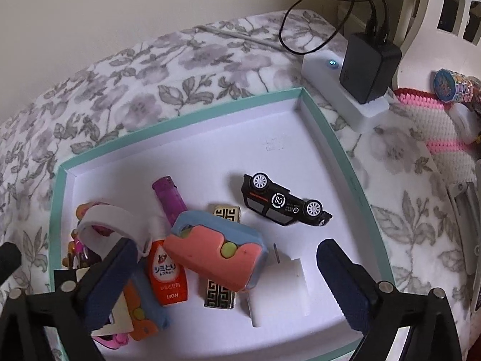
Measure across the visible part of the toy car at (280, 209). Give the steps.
True size ≈ 2.5 cm
Edge pixels: (274, 222), (289, 192)
Apparent size = sqrt((289 - 274)^2 + (222 - 192)^2) = 34 px
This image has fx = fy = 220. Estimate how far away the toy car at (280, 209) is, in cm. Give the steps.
Distance from the camera = focal length * true size / apparent size = 220 * 2.5 / 34 = 16.2 cm
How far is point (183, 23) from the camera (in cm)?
36.0
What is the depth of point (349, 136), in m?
0.204
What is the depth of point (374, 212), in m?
0.166
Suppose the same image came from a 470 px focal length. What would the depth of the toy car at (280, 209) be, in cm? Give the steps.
Distance from the camera = focal length * true size / apparent size = 470 * 2.5 / 34 = 34.6 cm
